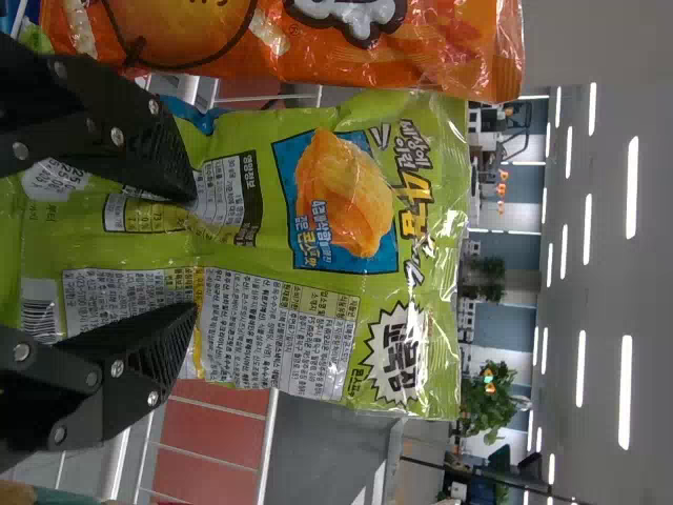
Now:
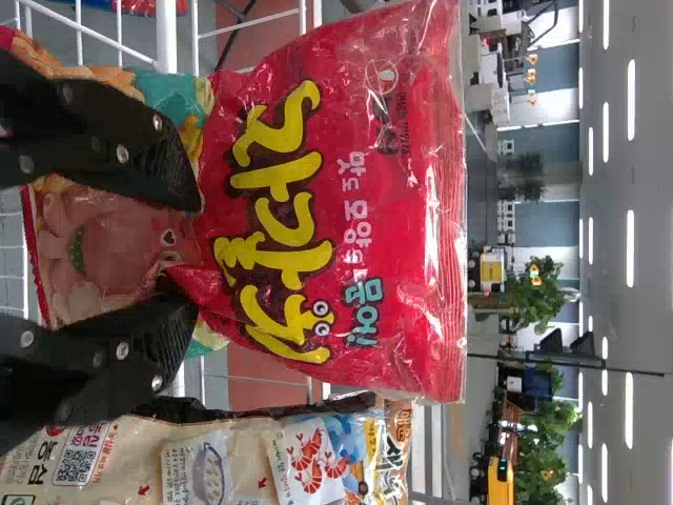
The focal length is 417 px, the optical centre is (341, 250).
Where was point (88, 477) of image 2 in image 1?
out of view
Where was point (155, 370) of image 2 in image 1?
on the gripper
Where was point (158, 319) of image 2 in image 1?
on the gripper
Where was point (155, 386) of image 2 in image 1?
on the gripper
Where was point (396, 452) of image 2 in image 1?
out of view
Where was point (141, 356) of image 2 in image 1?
on the gripper
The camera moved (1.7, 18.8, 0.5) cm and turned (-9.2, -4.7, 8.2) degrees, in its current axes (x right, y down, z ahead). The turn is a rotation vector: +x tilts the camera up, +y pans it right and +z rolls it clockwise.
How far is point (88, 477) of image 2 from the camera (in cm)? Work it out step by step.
Match in image 1: out of view, so can't triangulate
Estimated depth ≈ 16.3 cm
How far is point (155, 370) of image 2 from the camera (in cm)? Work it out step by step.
Match in image 1: it moves with the camera, so can't triangulate
Estimated depth ≈ 12.5 cm
